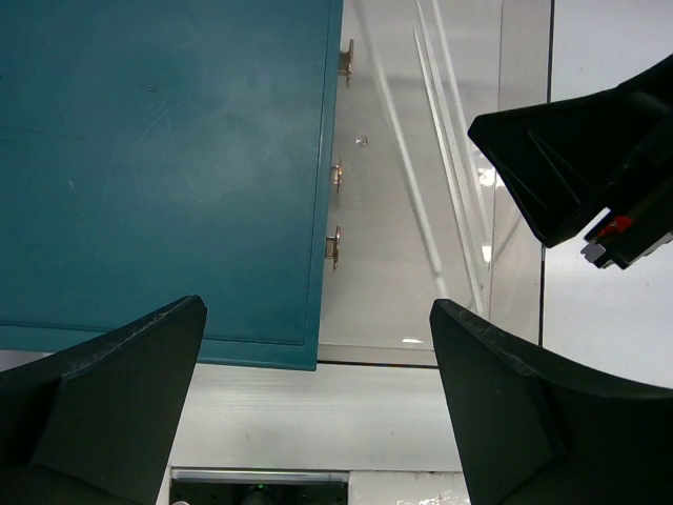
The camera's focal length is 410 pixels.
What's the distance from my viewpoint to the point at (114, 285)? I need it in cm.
24.6
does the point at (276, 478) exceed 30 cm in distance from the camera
Yes.
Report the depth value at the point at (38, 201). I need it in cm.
24.5
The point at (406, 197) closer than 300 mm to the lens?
No.
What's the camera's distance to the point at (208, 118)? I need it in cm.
25.1
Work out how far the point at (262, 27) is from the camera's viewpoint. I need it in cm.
25.5
